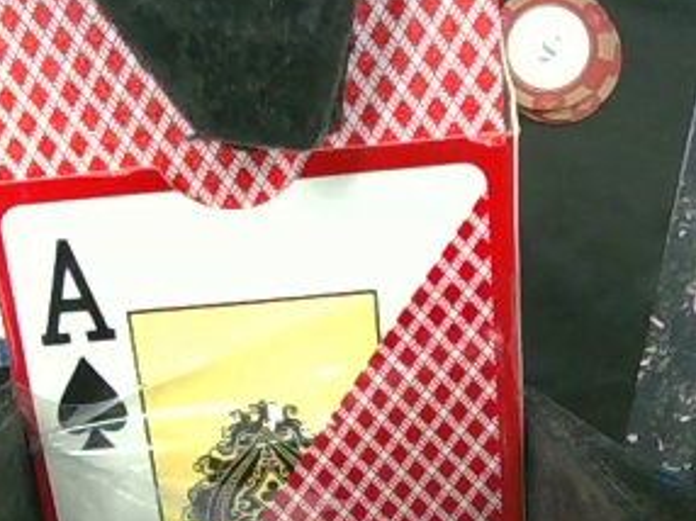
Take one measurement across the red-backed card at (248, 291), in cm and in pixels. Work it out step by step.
Physical size ~ 6.3 cm
Opposite edges: (5, 311), (514, 270)
Apparent size = sqrt((514 - 5)**2 + (311 - 270)**2) = 511 px
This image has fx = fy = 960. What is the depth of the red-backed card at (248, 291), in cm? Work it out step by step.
Distance from the camera = focal length * physical size / apparent size = 960 * 6.3 / 511 = 11.8 cm
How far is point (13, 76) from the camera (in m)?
0.114
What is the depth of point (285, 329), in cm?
11.8
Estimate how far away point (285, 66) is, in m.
0.086
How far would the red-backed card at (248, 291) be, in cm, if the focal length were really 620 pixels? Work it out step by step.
Distance from the camera = focal length * physical size / apparent size = 620 * 6.3 / 511 = 7.6 cm
